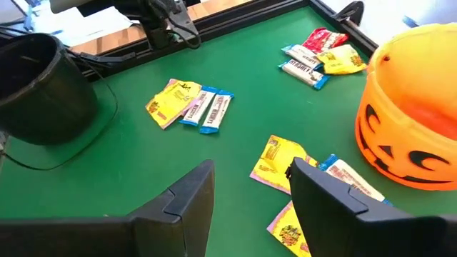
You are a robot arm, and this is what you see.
Q: How far is the orange bucket located at (414, 121) displaced sideways from the gripper fingers?
A: 0.150 m to the right.
Q: How far does the camera sit from the orange bucket located at (414, 121)?
A: 0.202 m.
